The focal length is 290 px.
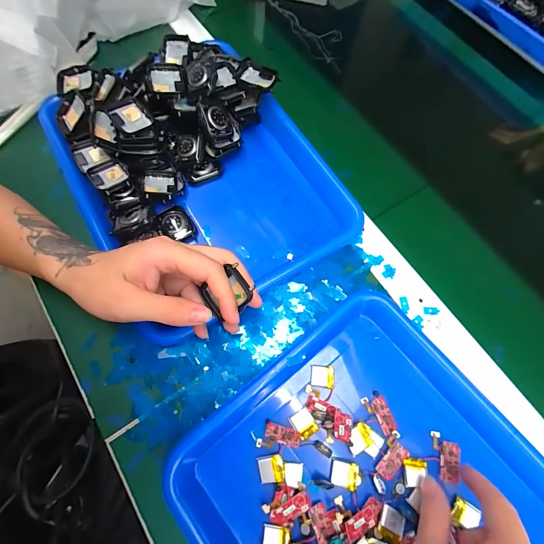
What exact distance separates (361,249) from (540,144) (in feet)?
2.79

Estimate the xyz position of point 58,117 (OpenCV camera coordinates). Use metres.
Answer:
(-0.244, -0.177, 0.337)

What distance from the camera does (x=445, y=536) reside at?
191mm

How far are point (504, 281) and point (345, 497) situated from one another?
301mm

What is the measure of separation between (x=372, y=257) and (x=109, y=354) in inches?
11.26

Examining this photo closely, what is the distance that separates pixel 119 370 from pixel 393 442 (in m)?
0.26

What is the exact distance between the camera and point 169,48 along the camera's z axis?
1.202 ft

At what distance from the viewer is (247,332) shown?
0.950ft

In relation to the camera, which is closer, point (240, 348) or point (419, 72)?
point (240, 348)

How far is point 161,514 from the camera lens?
0.24 meters

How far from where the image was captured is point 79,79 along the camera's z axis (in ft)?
1.15

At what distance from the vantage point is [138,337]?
28.8cm

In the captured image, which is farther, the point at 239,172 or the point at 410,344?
the point at 239,172

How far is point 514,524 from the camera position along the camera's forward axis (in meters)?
0.18

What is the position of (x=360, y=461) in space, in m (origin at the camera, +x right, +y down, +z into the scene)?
(0.076, 0.163, 0.253)

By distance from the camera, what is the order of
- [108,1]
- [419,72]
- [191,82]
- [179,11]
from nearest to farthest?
1. [191,82]
2. [108,1]
3. [179,11]
4. [419,72]

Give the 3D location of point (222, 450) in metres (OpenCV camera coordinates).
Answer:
(-0.042, 0.153, 0.253)

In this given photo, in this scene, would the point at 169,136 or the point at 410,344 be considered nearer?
the point at 410,344

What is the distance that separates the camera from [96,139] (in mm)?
316

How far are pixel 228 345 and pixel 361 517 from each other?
0.17m

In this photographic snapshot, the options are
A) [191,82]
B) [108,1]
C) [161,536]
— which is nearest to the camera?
[161,536]

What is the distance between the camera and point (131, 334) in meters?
0.29

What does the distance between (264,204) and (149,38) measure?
1.096ft
